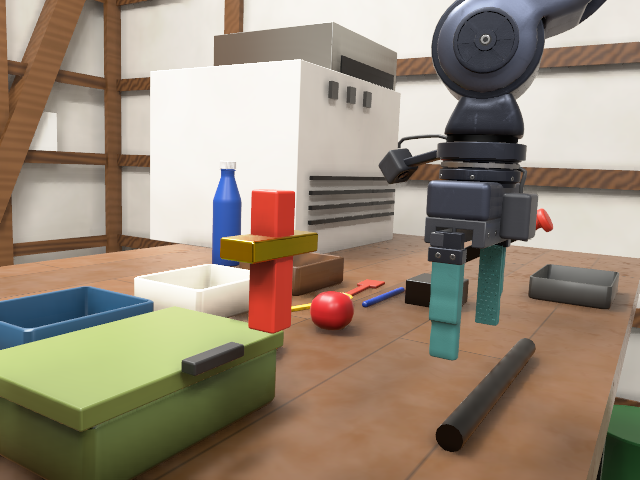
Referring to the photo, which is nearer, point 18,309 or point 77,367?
point 77,367

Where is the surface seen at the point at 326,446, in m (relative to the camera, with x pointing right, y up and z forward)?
(0.005, -0.159, 0.431)

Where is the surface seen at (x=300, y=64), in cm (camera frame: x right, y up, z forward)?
(-4.3, 38.8, 123.5)

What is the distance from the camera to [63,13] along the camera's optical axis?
3043mm

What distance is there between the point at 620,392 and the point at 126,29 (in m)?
3.209

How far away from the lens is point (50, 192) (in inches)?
126.42

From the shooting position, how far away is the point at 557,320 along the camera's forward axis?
840 mm

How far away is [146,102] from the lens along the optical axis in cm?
333.2

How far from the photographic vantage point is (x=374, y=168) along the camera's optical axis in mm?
1597

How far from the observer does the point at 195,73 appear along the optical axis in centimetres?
139.8

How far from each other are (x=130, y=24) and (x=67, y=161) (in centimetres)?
90.9

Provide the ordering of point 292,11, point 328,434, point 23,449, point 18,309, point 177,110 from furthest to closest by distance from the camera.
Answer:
point 292,11 > point 177,110 > point 18,309 > point 328,434 > point 23,449

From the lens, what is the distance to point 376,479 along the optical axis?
0.388m

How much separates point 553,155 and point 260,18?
1600mm

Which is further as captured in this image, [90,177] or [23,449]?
[90,177]

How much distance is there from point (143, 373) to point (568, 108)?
213.4 centimetres

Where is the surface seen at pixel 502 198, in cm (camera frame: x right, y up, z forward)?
(14.2, 3.2, 43.4)

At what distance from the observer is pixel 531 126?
2.212 meters

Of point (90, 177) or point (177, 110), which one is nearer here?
point (177, 110)

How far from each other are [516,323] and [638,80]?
162.8 centimetres

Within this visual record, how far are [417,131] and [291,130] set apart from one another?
51.86 inches

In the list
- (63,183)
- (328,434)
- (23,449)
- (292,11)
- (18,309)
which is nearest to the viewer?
(23,449)

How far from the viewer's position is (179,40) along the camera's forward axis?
10.337 ft
